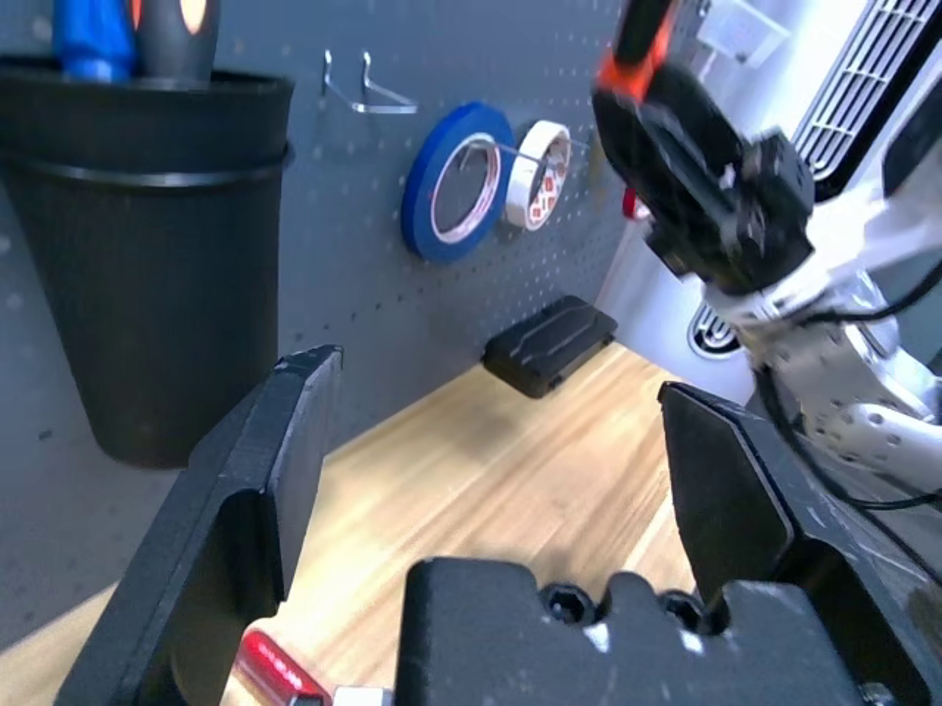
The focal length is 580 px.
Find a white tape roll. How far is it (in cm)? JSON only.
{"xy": [527, 209], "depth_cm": 47.0}
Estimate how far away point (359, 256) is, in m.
0.380
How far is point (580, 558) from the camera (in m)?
0.457
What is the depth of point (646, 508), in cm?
52.0
